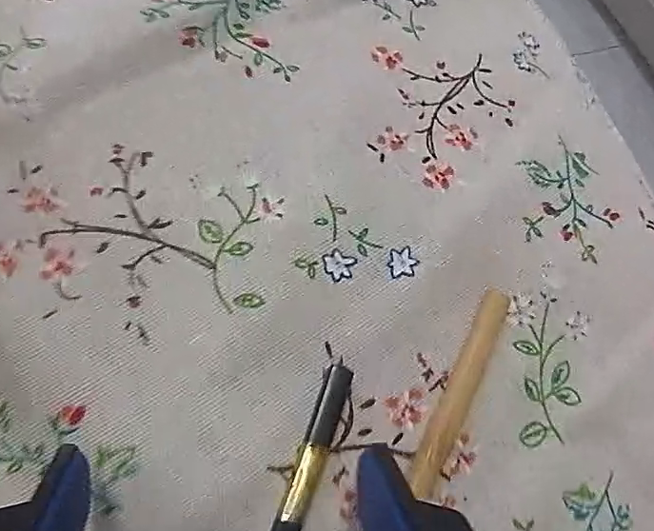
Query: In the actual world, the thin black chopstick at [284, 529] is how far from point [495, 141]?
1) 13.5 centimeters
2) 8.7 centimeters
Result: 1
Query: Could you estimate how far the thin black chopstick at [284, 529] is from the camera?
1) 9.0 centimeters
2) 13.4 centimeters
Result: 2
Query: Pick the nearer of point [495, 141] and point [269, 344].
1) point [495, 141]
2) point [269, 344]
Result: 2
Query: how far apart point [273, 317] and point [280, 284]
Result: 0.9 centimeters
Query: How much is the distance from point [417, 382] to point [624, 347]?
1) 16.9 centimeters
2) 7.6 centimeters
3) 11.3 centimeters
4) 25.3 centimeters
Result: 2
